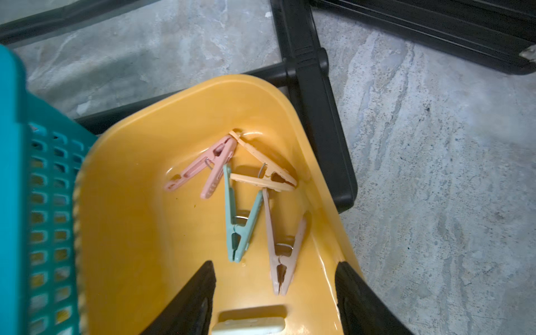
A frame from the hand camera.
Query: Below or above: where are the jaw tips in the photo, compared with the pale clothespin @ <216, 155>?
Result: below
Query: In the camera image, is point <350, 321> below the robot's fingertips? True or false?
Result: true
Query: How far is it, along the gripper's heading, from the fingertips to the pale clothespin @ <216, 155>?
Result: around 10.9 cm
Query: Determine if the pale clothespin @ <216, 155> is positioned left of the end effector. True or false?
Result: true
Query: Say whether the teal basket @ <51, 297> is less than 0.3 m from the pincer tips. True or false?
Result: true
